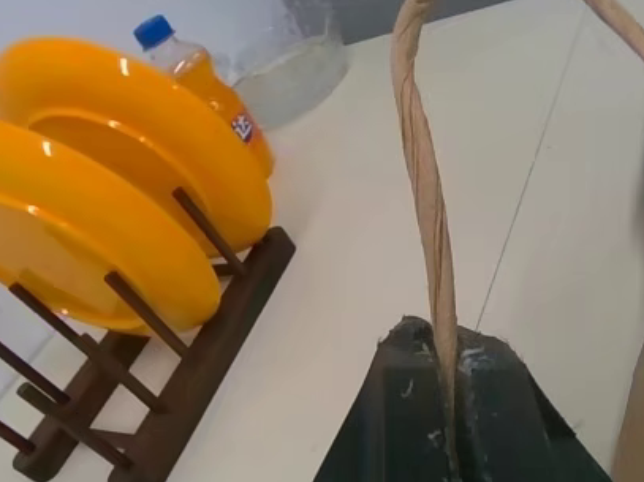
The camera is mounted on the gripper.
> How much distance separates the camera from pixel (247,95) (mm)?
About 644 millimeters from the camera.
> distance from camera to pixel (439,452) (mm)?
Roughly 62 millimeters.
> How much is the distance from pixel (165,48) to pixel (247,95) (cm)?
It's about 13.8 centimeters.
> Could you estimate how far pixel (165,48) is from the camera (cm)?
About 51.4 centimeters.
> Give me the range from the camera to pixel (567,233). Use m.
The depth is 0.342 meters.
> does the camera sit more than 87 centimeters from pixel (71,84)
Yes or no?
No.
